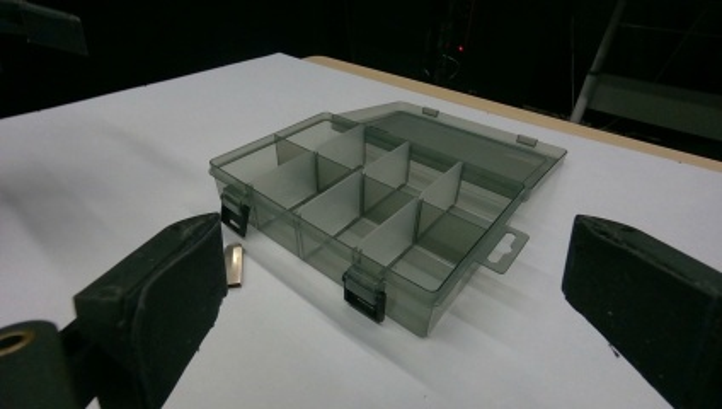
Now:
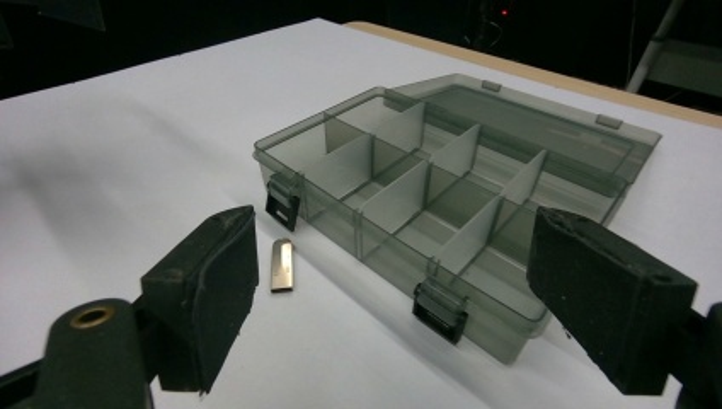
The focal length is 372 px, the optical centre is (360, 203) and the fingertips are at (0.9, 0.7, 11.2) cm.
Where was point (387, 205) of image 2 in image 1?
[324, 209]
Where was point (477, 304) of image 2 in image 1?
[392, 284]
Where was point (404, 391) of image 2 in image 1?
[334, 362]
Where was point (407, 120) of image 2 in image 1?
[348, 139]
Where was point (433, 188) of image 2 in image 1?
[368, 196]
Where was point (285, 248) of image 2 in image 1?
[236, 251]
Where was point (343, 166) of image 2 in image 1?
[289, 179]
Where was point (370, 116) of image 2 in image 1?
[318, 138]
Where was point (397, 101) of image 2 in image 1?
[343, 125]
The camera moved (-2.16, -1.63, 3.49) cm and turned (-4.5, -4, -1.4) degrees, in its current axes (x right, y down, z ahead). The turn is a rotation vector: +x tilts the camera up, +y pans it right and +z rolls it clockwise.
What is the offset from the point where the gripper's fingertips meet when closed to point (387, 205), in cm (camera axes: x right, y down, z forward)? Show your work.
Same point in image 1: (324, 209)
Lens distortion: small
With the camera's turn undone = (324, 209) rotated by (4.5, 4, 1.4) degrees = (350, 179)
Shift in x = 350 − 387 = -37 px
Pixels from centre = 350 − 360 = -10 px
Depth = (focal length × move right − pixels from centre × move ahead) / shift = (372 × (-2.16) − (-10) × 3.49) / (-37) = (-803.52 − (-34.9)) / (-37) = -768.62 / (-37) = 20.8 cm
Right of the camera = (x − centre x) × depth / focal length = (387 − 360) × 20.8 / 372 = 1.5 cm
Down from the camera = (y − centre y) × depth / focal length = (205 − 203) × 20.8 / 372 = 0.1 cm
From the fingertips = (right, down, depth) − fingertips = (1.5, 0.1, 20.8) − (0.9, 0.7, 11.2) = (0.6, -0.6, 9.6) cm
Between the fingers? no
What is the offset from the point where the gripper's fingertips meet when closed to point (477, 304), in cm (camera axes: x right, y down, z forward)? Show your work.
Same point in image 1: (392, 284)
Lens distortion: small
With the camera's turn undone = (392, 284) rotated by (4.5, 4, 1.4) degrees = (416, 255)
Shift in x = 416 − 477 = -61 px
Pixels from centre = 416 − 360 = 56 px
Depth = (focal length × move right − pixels from centre × move ahead) / shift = (372 × (-2.16) − 56 × 3.49) / (-61) = (-803.52 − 195.44) / (-61) = -998.96 / (-61) = 16.4 cm
Right of the camera = (x − centre x) × depth / focal length = (477 − 360) × 16.4 / 372 = 5.2 cm
Down from the camera = (y − centre y) × depth / focal length = (304 − 203) × 16.4 / 372 = 4.5 cm
From the fingertips = (right, down, depth) − fingertips = (5.2, 4.5, 16.4) − (0.9, 0.7, 11.2) = (4.3, 3.8, 5.2) cm
Between the fingers? no
